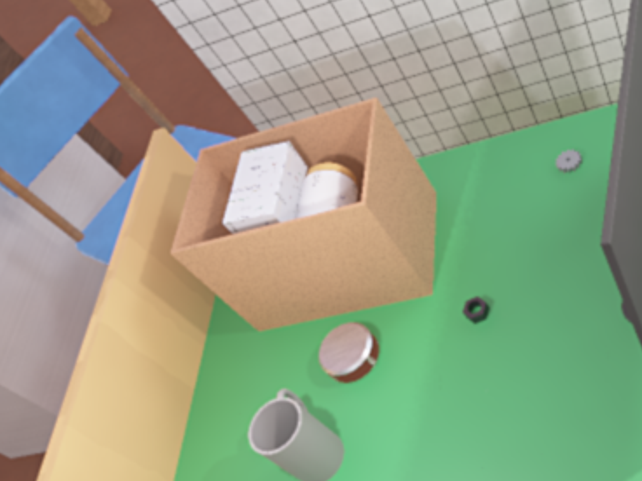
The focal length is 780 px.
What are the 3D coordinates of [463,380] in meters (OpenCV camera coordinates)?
(0.189, 0.189, 1.034)

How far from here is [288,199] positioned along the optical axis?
3.755 ft

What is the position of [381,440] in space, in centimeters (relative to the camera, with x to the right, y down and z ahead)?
(8.0, 26.8, 104.6)

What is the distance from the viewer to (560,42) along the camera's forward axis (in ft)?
4.63

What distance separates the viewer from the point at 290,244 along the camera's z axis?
1090 mm

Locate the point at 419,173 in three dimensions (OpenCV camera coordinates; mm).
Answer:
(153, -104, 1215)

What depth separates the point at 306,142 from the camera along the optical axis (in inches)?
47.51

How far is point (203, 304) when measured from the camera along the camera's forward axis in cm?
135.2

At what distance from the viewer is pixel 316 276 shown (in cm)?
114.3

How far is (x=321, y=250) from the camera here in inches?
42.96

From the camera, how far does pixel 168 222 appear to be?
132.5cm

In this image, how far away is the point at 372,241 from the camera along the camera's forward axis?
41.82 inches
